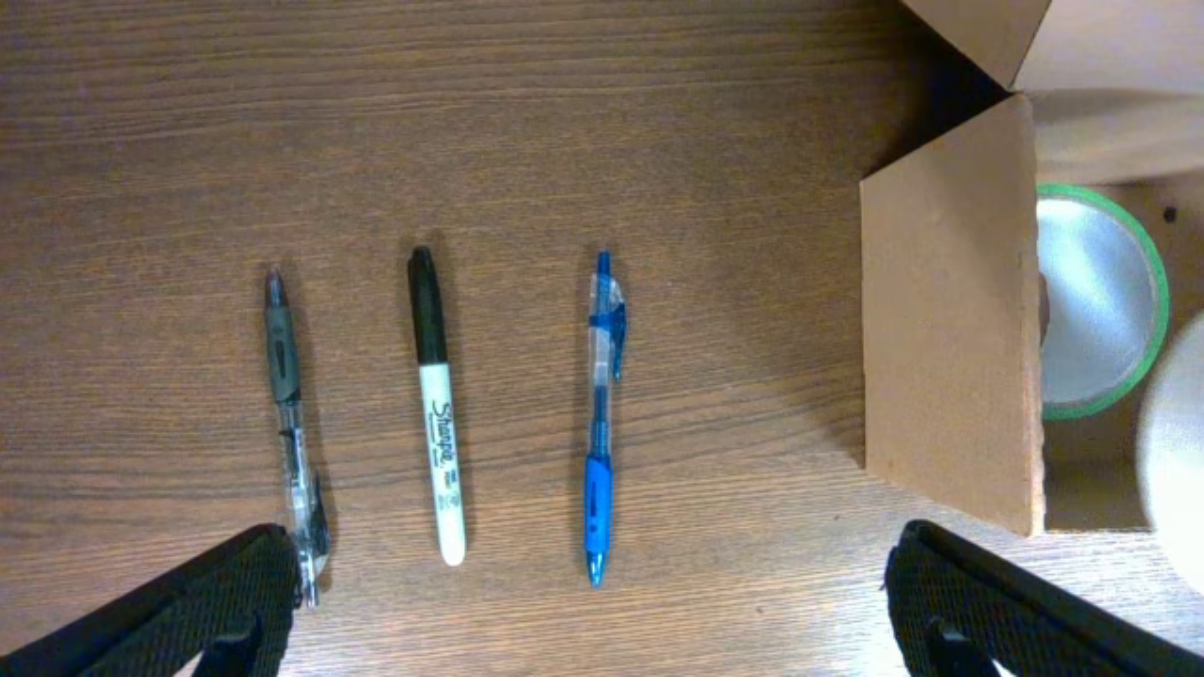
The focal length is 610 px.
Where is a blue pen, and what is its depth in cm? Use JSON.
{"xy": [608, 309], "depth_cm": 26.5}
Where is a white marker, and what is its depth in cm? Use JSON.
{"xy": [424, 284], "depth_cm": 26.0}
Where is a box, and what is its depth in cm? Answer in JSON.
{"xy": [1097, 55], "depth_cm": 17.8}
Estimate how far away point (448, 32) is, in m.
0.272
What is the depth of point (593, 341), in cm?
26.7
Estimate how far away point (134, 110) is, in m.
0.265
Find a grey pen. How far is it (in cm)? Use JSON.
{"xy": [303, 491], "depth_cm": 26.0}
